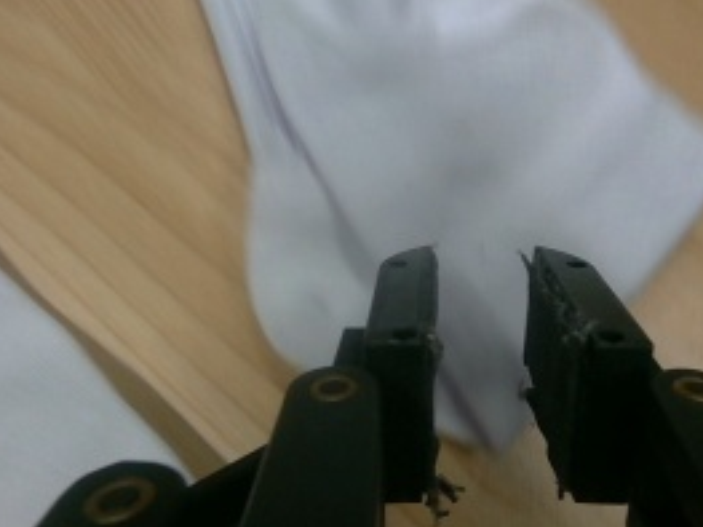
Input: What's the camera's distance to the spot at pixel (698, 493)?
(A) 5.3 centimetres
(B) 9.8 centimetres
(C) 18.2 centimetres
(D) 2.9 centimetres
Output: A
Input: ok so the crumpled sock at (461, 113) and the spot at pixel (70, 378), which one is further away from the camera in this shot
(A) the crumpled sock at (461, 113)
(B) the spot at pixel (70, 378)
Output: A
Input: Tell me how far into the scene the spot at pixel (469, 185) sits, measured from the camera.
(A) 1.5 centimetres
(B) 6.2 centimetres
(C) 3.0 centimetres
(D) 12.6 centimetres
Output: D
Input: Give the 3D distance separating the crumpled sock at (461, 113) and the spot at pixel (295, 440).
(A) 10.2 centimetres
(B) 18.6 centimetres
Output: A
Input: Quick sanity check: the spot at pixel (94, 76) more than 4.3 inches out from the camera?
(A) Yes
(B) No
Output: A
